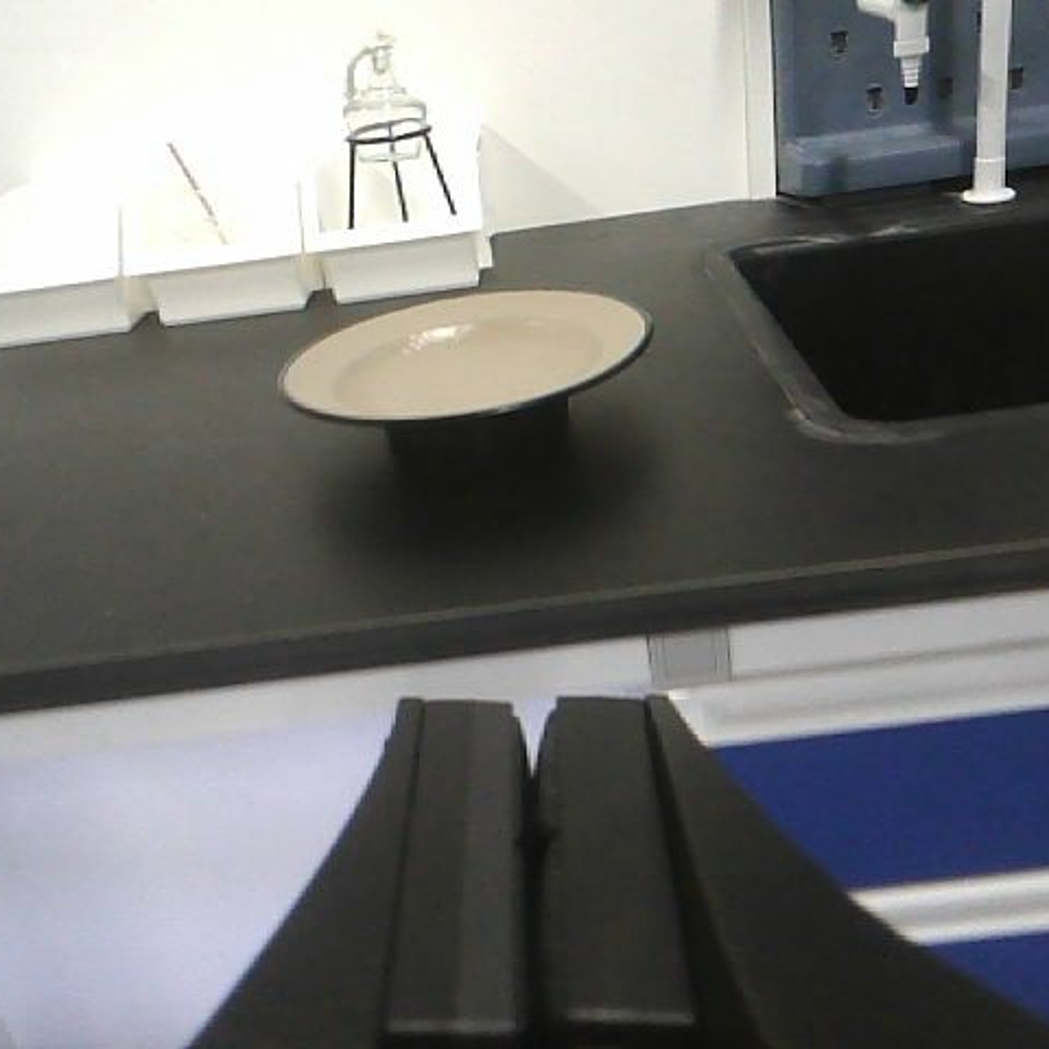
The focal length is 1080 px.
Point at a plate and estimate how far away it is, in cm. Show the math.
Position in the image: (492, 350)
Edges: (280, 383), (650, 330)
Size in the image = sqrt((650 - 280)^2 + (383 - 330)^2) = 374 px
Physical size: about 21.7 cm
Depth = focal length * physical size / size in the image = 1080 * 21.7 / 374 = 62.7 cm
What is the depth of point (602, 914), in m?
0.089
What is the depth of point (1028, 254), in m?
0.949
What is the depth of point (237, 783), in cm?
98.9
